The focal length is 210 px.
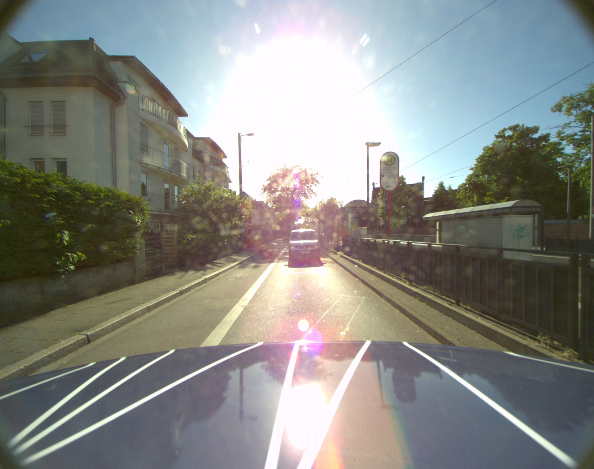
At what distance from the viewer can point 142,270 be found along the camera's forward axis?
6.25 m

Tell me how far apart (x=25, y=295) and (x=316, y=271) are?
7.65m

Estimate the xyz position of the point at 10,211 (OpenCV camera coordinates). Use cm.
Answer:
(-464, -41, 336)

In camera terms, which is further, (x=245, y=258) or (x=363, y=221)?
(x=363, y=221)

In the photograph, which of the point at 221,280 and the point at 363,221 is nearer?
the point at 221,280

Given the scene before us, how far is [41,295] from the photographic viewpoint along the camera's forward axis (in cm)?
384

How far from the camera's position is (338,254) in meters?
12.8

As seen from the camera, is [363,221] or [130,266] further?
[363,221]

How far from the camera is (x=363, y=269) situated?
7510mm

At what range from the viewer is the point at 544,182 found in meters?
36.3

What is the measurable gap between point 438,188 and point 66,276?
44173 mm

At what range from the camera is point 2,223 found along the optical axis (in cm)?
328

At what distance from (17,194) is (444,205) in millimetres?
44088

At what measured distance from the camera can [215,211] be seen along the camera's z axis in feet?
44.9

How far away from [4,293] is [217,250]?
862 cm

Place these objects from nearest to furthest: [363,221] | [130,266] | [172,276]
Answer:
[130,266], [172,276], [363,221]

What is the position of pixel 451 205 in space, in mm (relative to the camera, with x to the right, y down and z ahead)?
(25836, -5302, 35068)

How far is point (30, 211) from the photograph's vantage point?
142 inches

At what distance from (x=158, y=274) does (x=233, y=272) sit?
3104 millimetres

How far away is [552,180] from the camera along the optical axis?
143ft

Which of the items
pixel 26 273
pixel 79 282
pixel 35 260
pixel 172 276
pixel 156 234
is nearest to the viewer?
pixel 26 273

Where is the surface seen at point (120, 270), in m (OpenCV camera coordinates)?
(-4.75, 0.90, 5.56)

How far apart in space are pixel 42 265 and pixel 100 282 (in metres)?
1.32
